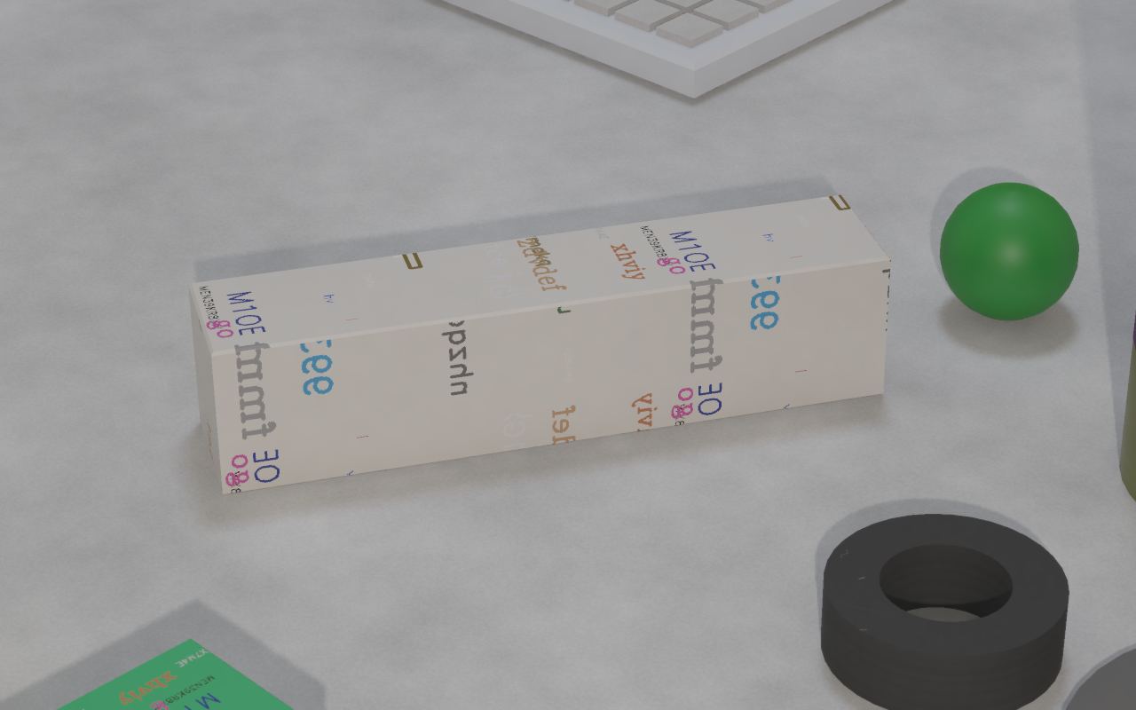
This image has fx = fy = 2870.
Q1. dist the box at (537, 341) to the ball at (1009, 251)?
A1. 14.4 cm

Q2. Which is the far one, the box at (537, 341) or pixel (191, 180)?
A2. pixel (191, 180)

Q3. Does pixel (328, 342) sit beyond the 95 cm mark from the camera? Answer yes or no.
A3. no

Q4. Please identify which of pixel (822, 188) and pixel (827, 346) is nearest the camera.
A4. pixel (827, 346)

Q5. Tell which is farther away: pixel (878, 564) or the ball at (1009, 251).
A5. the ball at (1009, 251)

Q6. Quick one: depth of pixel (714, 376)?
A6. 78.0 cm

